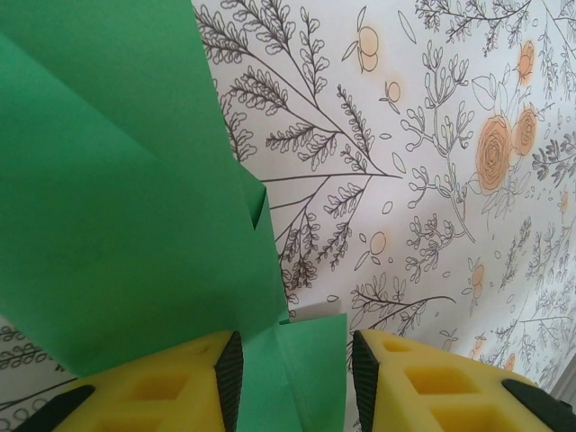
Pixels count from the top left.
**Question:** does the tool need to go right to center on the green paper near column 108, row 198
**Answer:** No.

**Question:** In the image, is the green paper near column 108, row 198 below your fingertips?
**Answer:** No.

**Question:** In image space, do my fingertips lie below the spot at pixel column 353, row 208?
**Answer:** Yes.

